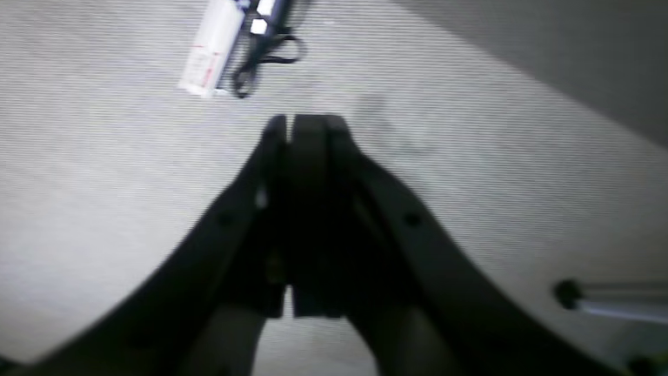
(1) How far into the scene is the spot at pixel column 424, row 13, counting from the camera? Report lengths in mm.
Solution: 829
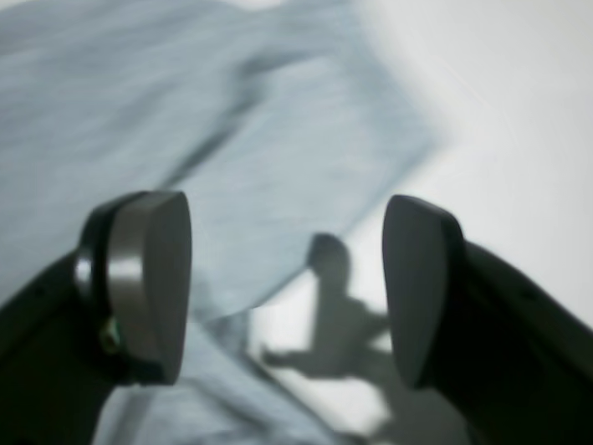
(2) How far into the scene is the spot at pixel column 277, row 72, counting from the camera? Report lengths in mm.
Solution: 291
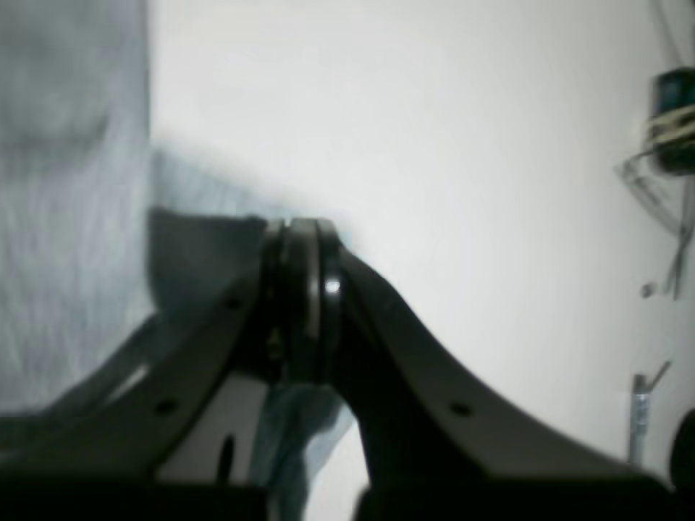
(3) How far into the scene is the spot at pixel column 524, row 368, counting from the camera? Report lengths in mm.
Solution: 262
